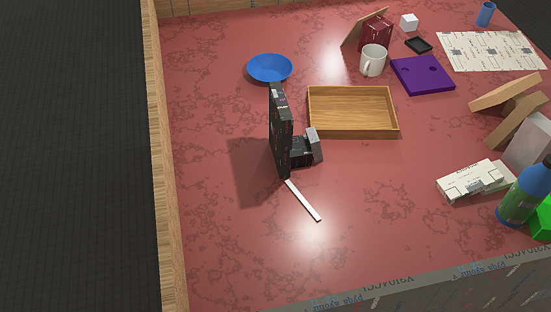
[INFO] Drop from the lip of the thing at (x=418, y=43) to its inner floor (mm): 9 mm
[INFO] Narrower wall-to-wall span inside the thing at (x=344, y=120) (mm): 165 mm
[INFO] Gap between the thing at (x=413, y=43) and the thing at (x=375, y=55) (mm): 145 mm
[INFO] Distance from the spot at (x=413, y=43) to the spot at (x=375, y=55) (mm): 178 mm
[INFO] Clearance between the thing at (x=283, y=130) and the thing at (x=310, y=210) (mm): 8 mm
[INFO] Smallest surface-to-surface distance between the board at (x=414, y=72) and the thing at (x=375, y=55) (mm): 31 mm
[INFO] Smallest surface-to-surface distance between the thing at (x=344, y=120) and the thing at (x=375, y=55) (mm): 62 mm
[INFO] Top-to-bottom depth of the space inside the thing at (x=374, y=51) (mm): 65 mm
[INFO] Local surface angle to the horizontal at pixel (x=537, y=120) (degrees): 1°
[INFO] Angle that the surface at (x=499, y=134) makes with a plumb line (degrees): 0°
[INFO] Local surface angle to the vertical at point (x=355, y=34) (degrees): 23°
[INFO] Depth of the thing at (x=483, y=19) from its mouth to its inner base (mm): 69 mm
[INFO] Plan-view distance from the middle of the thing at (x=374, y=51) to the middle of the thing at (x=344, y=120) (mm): 227 mm
